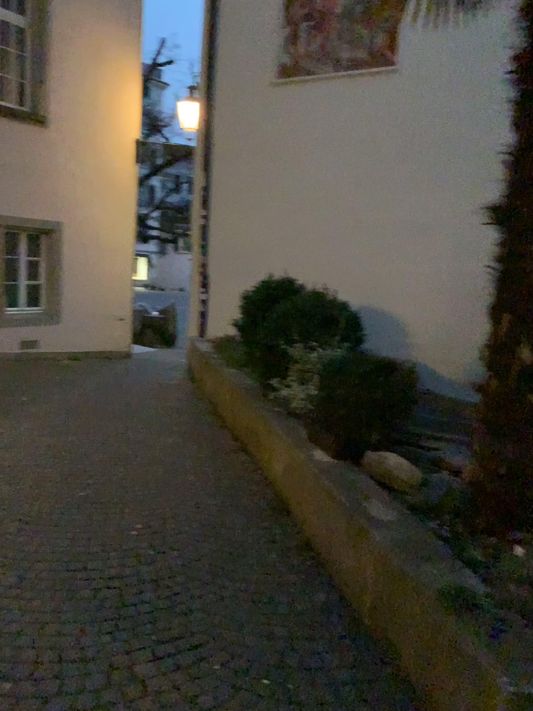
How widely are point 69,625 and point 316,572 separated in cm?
114

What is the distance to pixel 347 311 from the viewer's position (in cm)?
498

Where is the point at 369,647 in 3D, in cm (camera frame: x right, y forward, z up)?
(40, 226, -115)

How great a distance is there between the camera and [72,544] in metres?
3.09

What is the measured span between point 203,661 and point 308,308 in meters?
3.22

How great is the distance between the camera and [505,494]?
8.34 feet

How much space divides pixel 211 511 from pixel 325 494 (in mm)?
886

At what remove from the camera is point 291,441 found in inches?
148

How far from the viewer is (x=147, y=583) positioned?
107 inches

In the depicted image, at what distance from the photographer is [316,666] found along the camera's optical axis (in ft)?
7.07

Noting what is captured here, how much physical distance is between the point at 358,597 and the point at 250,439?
2029mm

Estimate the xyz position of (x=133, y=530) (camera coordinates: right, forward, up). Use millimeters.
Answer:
(-735, 3279, -1016)

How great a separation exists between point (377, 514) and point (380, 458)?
625 millimetres

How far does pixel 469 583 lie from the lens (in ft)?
5.94

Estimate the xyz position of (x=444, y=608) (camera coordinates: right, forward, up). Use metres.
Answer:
(0.58, 1.90, -0.84)

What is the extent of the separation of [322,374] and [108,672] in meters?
2.31

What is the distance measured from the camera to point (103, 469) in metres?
4.23

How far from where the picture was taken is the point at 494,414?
100 inches
